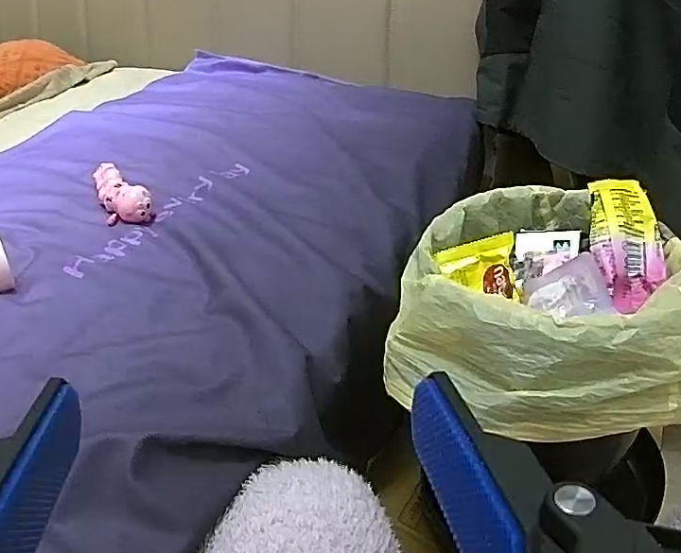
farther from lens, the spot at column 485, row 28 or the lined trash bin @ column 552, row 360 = spot at column 485, row 28
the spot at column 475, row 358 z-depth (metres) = 0.350
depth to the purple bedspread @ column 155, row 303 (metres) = 0.433
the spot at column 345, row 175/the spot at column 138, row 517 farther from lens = spot at column 345, row 175
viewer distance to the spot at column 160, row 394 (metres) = 0.348
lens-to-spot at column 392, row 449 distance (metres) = 0.569
